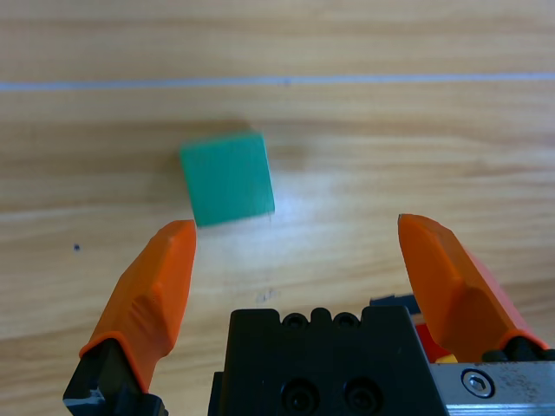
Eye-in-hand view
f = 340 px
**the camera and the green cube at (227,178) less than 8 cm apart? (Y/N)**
N

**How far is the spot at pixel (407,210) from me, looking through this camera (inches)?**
about 9.3 in

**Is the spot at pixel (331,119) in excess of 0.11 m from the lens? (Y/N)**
Y

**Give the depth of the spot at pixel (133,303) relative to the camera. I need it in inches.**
about 3.5 in

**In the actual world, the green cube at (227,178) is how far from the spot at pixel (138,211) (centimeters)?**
about 7.0 cm

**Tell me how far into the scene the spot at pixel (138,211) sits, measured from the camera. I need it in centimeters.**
about 19.9 cm

